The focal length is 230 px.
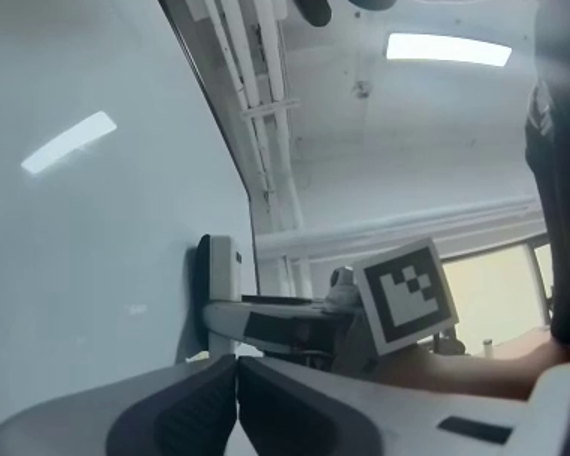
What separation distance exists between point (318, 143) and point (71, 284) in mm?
2744

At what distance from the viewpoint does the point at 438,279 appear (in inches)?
5.64

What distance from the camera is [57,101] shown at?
7.5 cm

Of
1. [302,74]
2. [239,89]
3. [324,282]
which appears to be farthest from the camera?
[324,282]

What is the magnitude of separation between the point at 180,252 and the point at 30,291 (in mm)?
142

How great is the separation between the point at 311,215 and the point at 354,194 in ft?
1.728

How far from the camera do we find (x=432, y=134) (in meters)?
2.579

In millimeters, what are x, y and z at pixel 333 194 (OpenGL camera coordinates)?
(503, 347, -2356)

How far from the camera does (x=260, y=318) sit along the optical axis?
161 mm

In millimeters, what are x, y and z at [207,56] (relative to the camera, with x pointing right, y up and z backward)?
(-507, 1280, -1390)

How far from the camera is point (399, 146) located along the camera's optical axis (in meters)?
2.674

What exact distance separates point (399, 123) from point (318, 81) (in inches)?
44.58

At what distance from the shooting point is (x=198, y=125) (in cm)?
30.9

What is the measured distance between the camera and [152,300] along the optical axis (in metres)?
0.138

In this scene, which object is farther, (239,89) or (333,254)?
(333,254)

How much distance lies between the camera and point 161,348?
0.134 m

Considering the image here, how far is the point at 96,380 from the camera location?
80 millimetres

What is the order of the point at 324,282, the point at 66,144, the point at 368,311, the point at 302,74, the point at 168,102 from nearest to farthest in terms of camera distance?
the point at 66,144 → the point at 368,311 → the point at 168,102 → the point at 302,74 → the point at 324,282

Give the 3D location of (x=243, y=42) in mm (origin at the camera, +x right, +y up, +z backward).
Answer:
(-179, 1020, -1047)

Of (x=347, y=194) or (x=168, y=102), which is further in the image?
(x=347, y=194)

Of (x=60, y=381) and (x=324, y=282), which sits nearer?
(x=60, y=381)

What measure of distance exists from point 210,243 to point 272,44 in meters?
1.418

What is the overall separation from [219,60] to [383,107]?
1682 millimetres
